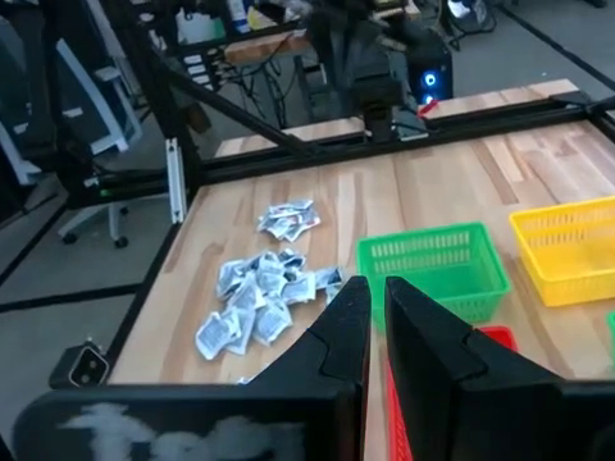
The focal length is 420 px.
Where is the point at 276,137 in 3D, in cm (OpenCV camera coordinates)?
(-5.4, -16.7, 75.7)

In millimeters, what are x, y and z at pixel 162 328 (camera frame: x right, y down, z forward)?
(-181, 123, 540)

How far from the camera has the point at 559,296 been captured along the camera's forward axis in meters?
0.402

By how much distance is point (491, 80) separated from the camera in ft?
9.194

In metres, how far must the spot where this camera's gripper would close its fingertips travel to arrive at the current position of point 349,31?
0.404

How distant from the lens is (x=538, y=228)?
0.473 meters

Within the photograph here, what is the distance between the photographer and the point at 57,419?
35mm

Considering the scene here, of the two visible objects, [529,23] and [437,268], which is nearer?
[437,268]

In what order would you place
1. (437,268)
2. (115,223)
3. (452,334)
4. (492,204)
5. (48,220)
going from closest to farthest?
1. (452,334)
2. (437,268)
3. (492,204)
4. (115,223)
5. (48,220)

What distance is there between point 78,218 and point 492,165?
7.540ft

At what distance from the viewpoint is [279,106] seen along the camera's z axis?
6.114 ft

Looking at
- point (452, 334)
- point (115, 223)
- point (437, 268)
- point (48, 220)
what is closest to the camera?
point (452, 334)

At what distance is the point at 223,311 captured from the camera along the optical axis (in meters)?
0.535

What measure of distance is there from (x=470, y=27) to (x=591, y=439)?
395.5cm

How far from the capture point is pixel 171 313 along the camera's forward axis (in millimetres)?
559

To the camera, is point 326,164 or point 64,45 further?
point 64,45

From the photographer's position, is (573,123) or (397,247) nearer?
(397,247)

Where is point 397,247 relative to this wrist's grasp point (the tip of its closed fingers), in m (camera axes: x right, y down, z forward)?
(0.089, 0.003, 0.387)

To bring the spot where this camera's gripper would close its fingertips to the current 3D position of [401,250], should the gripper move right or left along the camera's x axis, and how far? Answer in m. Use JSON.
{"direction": "right", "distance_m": 0.094}

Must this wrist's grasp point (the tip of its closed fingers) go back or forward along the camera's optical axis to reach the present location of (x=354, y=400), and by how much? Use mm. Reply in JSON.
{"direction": "back", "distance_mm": 53}

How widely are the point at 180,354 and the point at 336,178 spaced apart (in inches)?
14.88

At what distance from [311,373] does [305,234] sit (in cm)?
56.0

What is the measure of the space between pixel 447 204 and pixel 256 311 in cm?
31.1

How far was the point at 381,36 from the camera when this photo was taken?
0.478 m

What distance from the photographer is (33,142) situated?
2.519 feet

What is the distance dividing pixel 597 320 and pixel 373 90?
0.469 m

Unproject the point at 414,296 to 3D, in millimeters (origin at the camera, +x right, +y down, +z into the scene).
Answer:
(24, 15, 92)
